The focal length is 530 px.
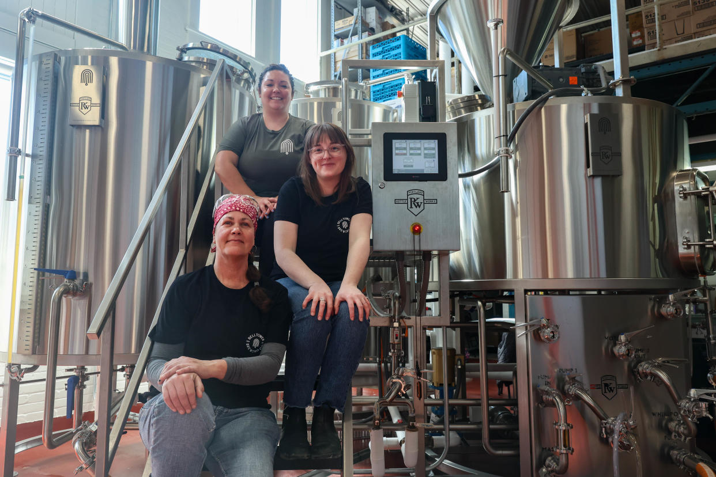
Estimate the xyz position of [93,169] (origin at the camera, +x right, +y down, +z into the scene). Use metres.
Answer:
(-1.36, -0.35, 2.74)

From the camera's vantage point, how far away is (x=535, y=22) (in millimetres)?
3436

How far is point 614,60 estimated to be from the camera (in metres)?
2.78

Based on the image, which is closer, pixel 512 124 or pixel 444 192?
pixel 444 192

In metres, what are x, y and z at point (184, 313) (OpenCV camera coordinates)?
(-0.55, 0.24, 1.71)

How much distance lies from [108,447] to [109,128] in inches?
68.9

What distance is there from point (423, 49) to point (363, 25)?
3.68 feet

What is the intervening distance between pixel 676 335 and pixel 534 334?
0.73 m

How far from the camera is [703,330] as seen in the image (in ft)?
11.2

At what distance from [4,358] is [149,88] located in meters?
1.59

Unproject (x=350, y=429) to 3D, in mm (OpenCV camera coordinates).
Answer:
(-27, 651, 1820)

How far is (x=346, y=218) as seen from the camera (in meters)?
2.13

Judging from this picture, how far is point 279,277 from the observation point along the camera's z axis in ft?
6.89

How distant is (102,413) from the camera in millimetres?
1638

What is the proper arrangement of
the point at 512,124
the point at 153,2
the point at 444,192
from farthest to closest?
1. the point at 153,2
2. the point at 512,124
3. the point at 444,192

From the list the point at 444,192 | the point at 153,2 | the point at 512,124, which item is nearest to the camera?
the point at 444,192

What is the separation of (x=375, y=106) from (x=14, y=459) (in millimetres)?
3434

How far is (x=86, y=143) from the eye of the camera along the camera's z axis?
9.06ft

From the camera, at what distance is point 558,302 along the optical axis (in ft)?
8.24

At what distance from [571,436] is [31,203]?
9.47 ft

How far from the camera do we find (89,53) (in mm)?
2797
